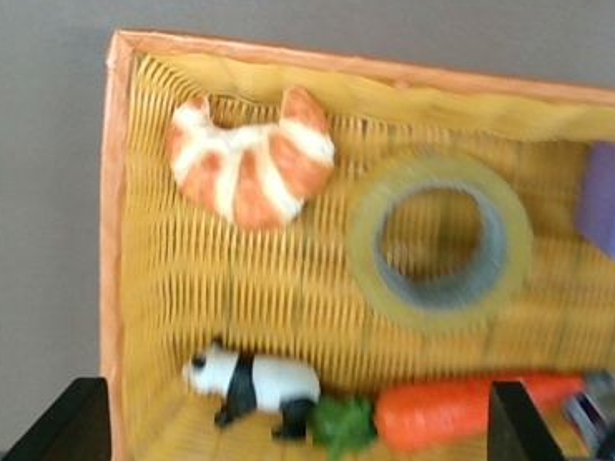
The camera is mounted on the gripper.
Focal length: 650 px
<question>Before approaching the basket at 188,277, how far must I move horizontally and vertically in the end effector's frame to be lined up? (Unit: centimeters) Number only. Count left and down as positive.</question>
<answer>(9.2, 3.0)</answer>
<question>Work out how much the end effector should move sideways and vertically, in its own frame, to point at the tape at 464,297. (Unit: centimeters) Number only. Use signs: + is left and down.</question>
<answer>(-8.9, 3.5)</answer>
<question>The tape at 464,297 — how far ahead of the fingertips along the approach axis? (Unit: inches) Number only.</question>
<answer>9.4</answer>
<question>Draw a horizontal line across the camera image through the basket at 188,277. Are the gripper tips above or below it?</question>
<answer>below</answer>
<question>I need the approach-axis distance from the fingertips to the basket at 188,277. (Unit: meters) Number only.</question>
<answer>0.268</answer>
